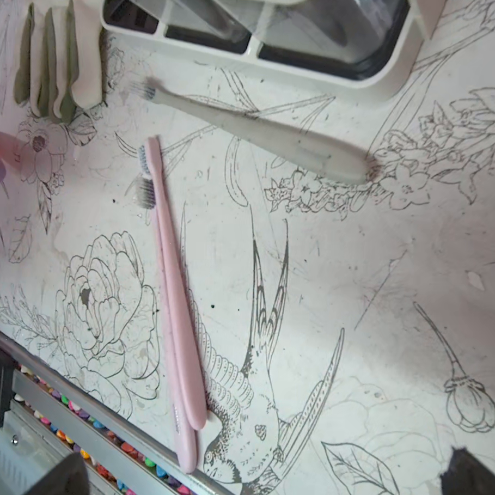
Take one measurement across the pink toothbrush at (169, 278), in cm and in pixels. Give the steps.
Actual size ≈ 17.7 cm
Opposite edges: (145, 145), (198, 429)
Size in pixels = sqrt((198 - 145)^2 + (429 - 145)^2) = 289 px
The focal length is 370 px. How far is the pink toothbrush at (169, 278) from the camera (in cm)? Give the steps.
Distance from the camera = focal length * actual size / size in pixels = 370 * 17.7 / 289 = 22.7 cm
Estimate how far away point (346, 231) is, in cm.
18.5
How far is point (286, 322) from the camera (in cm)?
20.3
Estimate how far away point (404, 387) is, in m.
0.169
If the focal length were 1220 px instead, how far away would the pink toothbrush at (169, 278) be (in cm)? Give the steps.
Distance from the camera = focal length * actual size / size in pixels = 1220 * 17.7 / 289 = 74.7 cm
